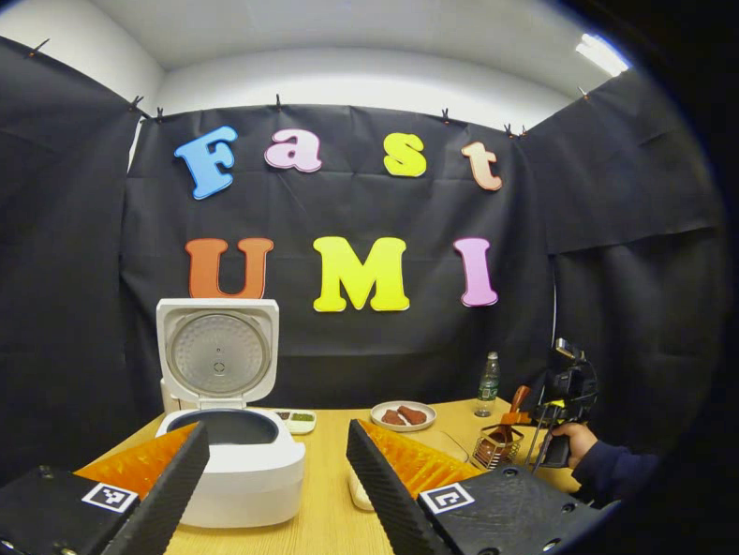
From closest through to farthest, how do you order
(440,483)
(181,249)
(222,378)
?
(440,483) < (222,378) < (181,249)

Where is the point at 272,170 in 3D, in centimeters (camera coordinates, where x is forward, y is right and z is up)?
(103.8, -35.0, 47.7)

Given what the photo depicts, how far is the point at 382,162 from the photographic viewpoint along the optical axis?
1146mm

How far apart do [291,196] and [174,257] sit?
1.660 ft

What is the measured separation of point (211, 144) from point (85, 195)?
0.557 meters

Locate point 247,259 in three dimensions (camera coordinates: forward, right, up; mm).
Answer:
(980, -423, 77)

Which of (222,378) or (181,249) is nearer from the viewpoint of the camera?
(222,378)

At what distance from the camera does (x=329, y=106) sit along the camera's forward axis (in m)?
1.115

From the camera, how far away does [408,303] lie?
1.093 metres

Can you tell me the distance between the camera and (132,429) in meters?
0.706

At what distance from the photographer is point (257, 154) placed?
40.34 inches

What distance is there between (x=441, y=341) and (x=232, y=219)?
0.929 metres

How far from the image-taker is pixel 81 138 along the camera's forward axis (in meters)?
0.535

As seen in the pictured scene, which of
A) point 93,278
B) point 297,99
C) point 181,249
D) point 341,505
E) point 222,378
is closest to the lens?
point 341,505

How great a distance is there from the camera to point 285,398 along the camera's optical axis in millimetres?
940

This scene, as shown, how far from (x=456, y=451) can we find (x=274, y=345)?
1.711 ft

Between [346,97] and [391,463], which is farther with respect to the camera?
[346,97]

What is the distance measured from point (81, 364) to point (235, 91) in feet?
6.344

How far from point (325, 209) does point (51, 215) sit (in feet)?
3.136

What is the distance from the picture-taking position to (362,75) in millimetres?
1494

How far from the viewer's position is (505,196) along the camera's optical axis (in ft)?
4.048

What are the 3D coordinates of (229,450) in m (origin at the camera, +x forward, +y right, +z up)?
(0.293, -0.165, -0.256)

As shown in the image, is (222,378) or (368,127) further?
(368,127)
